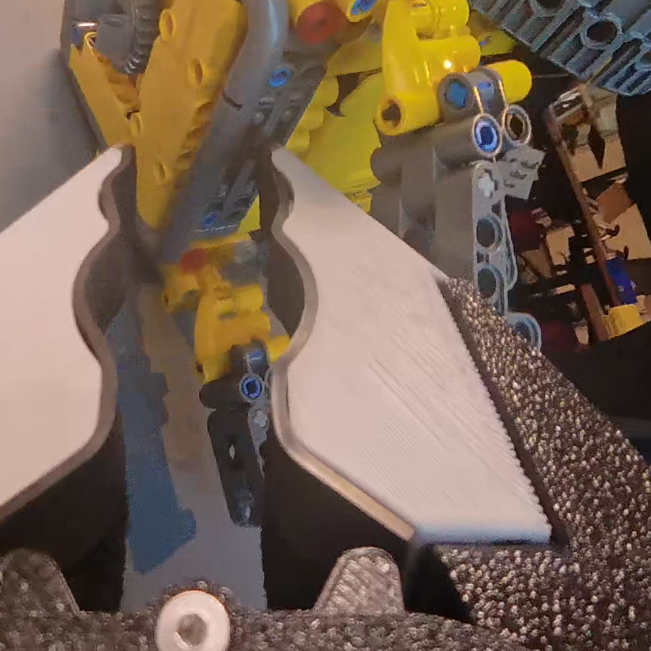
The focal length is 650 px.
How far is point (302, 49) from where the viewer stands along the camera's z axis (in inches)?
4.49

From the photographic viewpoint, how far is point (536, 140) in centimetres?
381.6

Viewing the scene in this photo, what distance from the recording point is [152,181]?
5.65 inches

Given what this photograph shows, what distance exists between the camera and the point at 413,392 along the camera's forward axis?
3.30 inches

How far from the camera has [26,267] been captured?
9.0 cm

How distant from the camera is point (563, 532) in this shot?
73mm

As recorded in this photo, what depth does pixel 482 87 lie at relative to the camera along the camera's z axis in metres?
0.114

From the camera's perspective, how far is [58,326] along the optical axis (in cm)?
8.3
